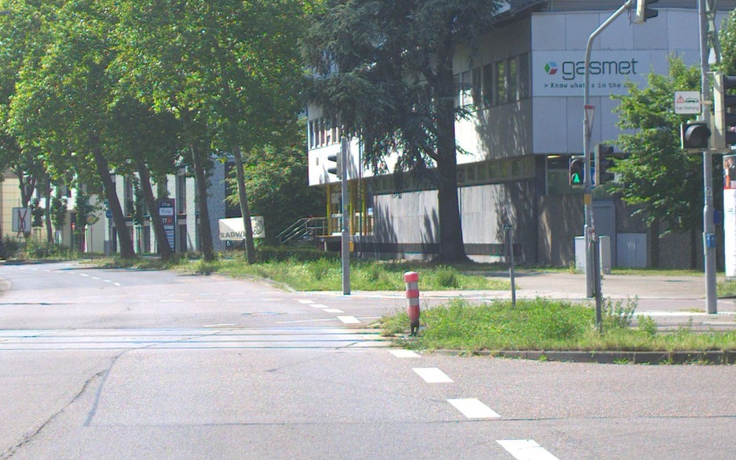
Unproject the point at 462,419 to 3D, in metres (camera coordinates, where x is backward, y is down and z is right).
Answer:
(-14.93, 1.41, 0.71)

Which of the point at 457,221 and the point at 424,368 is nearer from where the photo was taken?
the point at 424,368

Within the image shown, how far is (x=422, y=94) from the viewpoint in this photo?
218 ft

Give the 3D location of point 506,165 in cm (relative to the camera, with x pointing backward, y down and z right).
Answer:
(-7396, -239, 516)

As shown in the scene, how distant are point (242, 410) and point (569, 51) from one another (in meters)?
51.9

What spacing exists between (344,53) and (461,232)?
7.39 m

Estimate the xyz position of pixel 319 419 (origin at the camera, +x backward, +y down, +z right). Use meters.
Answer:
(-14.98, 1.42, -0.37)

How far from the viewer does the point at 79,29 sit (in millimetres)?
72929

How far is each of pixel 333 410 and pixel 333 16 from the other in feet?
176

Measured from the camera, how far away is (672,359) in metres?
19.4

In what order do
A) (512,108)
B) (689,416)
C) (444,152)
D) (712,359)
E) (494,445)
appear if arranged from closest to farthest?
1. (494,445)
2. (689,416)
3. (712,359)
4. (444,152)
5. (512,108)

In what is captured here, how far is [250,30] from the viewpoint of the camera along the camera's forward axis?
6165 centimetres

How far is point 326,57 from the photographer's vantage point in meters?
67.6

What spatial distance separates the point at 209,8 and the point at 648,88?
15229 millimetres

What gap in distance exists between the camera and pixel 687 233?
60.6 meters

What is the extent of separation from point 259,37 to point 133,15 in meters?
12.8

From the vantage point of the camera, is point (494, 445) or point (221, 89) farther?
point (221, 89)

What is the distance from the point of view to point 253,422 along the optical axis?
14.7 m

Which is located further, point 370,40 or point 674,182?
point 370,40

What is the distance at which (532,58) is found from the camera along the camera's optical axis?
6957 cm

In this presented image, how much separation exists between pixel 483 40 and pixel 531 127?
431 centimetres

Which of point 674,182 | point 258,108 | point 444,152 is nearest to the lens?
point 674,182

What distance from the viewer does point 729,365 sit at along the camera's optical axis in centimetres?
1905
